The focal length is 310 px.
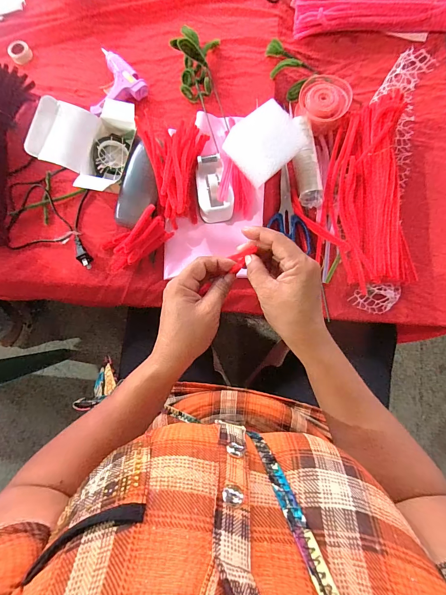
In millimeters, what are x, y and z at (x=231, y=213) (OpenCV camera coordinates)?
(14, -136, 494)

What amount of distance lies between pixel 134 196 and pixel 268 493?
43.6cm

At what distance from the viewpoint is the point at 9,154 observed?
1.700ft

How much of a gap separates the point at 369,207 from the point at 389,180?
0.05 m

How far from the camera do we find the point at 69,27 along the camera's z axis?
576 millimetres

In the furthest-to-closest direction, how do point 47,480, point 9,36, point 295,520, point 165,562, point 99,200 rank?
point 9,36, point 99,200, point 47,480, point 295,520, point 165,562

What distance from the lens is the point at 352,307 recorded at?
484 millimetres

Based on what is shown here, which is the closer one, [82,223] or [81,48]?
[82,223]

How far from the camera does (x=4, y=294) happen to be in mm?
507

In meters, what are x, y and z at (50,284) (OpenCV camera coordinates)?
(-0.281, -0.022, 0.498)

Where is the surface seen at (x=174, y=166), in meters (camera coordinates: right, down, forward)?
(-0.073, -0.198, 0.460)

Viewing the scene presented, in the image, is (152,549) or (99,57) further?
(99,57)

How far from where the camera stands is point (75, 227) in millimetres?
502

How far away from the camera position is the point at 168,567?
0.16 meters

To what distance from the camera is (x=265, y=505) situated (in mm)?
203

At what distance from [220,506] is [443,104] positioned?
71.2 centimetres

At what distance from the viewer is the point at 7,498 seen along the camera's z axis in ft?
0.94

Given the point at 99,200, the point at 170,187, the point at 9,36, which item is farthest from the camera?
the point at 9,36

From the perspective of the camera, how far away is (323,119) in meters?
0.51

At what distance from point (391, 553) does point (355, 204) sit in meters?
0.45

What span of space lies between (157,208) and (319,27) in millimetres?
443

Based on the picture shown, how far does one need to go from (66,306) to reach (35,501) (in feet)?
2.69
